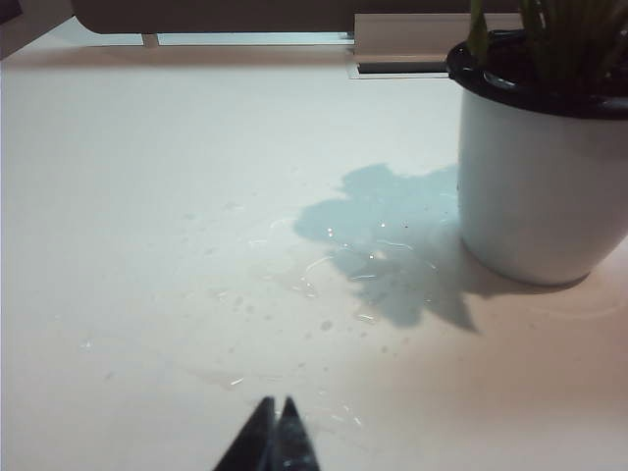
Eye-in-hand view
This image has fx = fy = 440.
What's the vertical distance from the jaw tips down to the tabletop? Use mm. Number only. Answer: 118
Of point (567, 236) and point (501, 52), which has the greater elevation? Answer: point (501, 52)
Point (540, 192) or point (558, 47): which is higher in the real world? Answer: point (558, 47)
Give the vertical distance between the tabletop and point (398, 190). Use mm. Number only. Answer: 0
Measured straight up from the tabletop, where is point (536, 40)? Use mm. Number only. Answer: 142
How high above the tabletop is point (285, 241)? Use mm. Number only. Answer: 0
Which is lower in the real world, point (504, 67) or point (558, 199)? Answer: point (558, 199)
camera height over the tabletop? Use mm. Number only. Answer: 207
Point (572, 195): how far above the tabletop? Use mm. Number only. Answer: 81
